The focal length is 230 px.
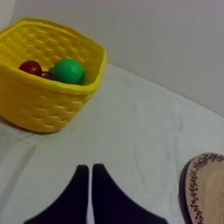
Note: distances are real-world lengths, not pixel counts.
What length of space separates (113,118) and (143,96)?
149 mm

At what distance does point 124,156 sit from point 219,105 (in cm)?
45.4

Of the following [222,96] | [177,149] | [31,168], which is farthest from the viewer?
[222,96]

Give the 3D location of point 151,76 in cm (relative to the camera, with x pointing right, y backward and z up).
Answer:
(11.8, -67.2, 10.6)

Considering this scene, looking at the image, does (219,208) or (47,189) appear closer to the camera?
(47,189)

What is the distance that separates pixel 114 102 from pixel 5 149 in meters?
0.272

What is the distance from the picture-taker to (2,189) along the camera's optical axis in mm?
257

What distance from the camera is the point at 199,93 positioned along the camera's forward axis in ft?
2.237

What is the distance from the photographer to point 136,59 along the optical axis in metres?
0.655

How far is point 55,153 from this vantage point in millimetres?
341

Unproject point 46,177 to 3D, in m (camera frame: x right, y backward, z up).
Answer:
(-0.090, -0.301, -0.091)

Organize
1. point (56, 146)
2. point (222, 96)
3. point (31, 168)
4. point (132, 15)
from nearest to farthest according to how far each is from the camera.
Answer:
point (31, 168)
point (56, 146)
point (132, 15)
point (222, 96)

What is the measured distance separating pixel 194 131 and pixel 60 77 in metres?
0.349

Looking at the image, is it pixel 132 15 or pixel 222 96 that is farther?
pixel 222 96

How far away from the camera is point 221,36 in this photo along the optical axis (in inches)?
22.98

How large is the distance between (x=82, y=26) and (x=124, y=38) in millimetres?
120

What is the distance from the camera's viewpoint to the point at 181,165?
433 mm

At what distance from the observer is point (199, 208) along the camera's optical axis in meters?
0.350

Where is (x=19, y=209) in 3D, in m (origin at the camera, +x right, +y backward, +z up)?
(-0.111, -0.247, -0.120)

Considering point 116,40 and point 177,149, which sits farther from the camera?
point 116,40

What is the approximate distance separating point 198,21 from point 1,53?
507mm

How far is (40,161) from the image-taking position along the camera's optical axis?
31.7 cm

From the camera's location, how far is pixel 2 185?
0.260 meters
